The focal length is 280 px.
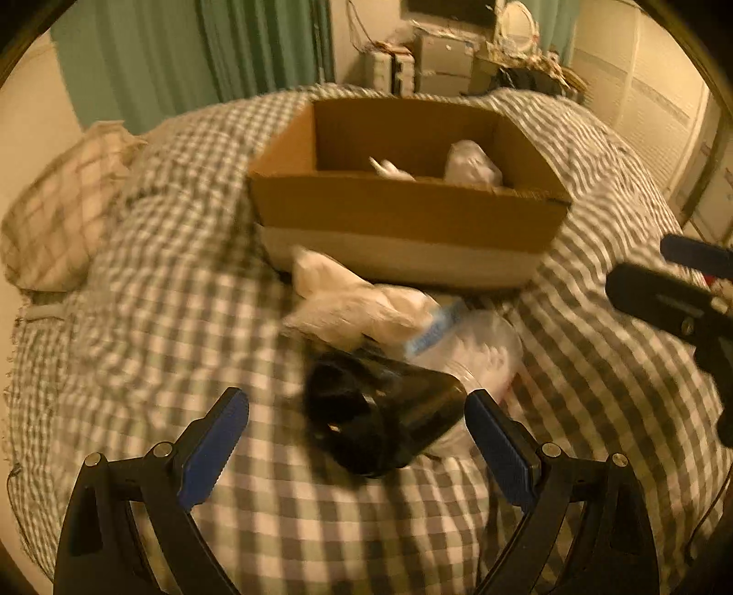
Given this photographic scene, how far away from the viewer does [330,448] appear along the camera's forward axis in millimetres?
126

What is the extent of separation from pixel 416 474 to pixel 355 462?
0.039 meters

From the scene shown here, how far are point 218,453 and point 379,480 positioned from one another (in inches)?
3.24

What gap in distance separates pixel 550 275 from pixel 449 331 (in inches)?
4.17

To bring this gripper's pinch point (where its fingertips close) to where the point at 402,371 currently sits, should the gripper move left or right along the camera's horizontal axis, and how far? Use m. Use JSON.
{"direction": "right", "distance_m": 0.020}

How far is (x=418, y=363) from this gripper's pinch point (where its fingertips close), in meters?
0.050

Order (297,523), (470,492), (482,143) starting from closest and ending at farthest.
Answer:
1. (297,523)
2. (470,492)
3. (482,143)

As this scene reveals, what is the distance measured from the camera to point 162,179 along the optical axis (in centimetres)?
22.4

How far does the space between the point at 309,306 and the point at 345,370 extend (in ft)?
0.182

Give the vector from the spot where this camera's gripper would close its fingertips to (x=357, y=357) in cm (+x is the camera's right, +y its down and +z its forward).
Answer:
(0.0, -1.5, -0.9)

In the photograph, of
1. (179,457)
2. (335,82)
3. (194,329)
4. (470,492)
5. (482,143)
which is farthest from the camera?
(335,82)

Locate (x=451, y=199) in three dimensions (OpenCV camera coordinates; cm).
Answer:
(5.3, -6.3, 14.4)

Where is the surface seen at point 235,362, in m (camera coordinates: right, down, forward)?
(-0.071, 0.030, 0.153)

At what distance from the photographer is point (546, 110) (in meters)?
0.284

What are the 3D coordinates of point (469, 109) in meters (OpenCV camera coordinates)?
(0.124, -0.222, 0.233)

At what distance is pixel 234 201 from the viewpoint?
0.247 m

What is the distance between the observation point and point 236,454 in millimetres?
110

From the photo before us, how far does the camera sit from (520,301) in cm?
20.6

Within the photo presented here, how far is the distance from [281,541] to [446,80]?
2268mm

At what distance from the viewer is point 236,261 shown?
20.6 cm

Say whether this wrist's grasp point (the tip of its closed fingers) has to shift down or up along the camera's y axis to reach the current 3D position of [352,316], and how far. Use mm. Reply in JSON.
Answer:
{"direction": "up", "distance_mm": 32}

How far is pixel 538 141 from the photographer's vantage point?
0.270 metres

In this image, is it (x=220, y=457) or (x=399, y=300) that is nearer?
(x=220, y=457)

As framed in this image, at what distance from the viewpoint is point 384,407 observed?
0.102 m

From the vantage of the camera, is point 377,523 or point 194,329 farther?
point 194,329

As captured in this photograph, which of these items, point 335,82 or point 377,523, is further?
point 335,82

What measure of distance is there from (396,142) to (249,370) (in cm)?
28.0
